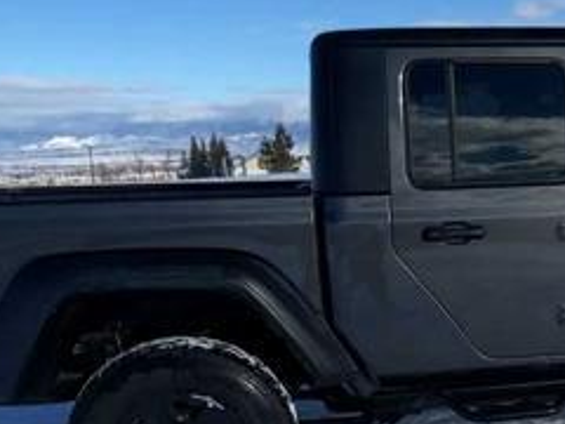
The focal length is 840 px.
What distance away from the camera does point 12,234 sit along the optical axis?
3369 mm

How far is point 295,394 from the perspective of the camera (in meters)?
3.68

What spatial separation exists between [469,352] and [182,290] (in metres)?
1.17

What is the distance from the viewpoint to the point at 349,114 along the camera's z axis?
3.42 m

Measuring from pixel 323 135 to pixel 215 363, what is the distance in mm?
998

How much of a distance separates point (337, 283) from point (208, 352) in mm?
561

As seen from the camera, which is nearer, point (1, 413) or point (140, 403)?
point (140, 403)

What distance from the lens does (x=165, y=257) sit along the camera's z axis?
334cm

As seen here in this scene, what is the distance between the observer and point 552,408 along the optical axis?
335 centimetres

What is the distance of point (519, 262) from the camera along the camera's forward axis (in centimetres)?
330

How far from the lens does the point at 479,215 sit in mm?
3305

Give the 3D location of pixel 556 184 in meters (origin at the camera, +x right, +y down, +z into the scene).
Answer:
(1.11, -0.12, 3.32)

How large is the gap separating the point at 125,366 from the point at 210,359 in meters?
0.31

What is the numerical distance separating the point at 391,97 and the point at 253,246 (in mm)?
808

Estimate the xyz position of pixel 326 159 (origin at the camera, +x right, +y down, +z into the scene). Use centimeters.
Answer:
(18, -21, 343)

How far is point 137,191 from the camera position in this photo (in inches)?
153

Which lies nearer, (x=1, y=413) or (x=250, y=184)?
(x=250, y=184)

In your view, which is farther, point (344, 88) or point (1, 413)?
point (1, 413)

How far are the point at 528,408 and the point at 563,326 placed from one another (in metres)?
0.38

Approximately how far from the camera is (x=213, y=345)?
333 cm

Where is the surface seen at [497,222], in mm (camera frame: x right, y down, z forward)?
(862, 36, 3298)
